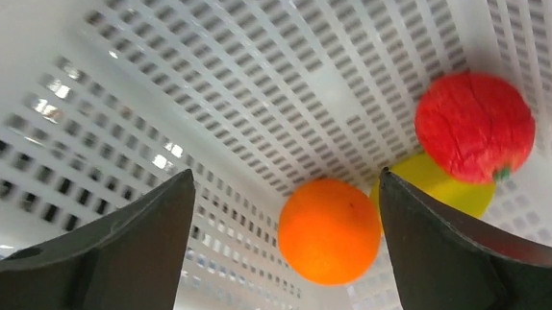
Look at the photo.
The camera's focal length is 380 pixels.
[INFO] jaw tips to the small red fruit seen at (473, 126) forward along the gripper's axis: 2.2 in
